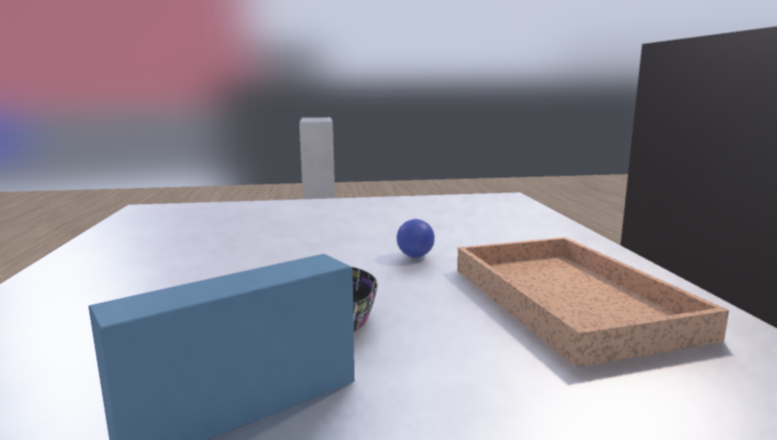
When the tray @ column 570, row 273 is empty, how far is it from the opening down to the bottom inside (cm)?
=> Approximately 2 cm.
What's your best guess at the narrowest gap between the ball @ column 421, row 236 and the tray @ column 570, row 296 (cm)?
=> Approximately 5 cm.
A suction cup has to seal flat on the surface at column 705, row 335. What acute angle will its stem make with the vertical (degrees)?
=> Approximately 90 degrees.
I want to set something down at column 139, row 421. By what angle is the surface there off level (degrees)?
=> Approximately 90 degrees.
